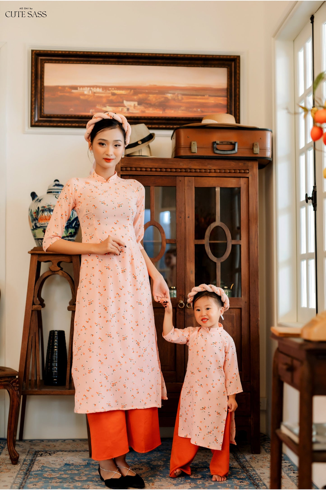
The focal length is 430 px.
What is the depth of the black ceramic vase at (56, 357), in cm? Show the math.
Opposite edges: (58, 330), (54, 385)
Actual size ≈ 34.1 cm
Size in the image = √((58 − 54)² + (385 − 330)²) = 55 px
Depth = focal length × actual size ÷ size in the image = 430 × 34.1 ÷ 55 = 266.6 cm
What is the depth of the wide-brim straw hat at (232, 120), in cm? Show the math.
Opposite edges: (201, 122), (257, 127)
Actual size ≈ 35.5 cm
Size in the image = √((257 − 201)² + (127 − 122)²) = 56 px
Depth = focal length × actual size ÷ size in the image = 430 × 35.5 ÷ 56 = 272.6 cm
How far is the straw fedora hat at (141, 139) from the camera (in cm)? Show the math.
Opposite edges: (134, 124), (134, 154)
Actual size ≈ 18.3 cm
Size in the image = 154 − 124 = 30 px
Depth = focal length × actual size ÷ size in the image = 430 × 18.3 ÷ 30 = 262.3 cm
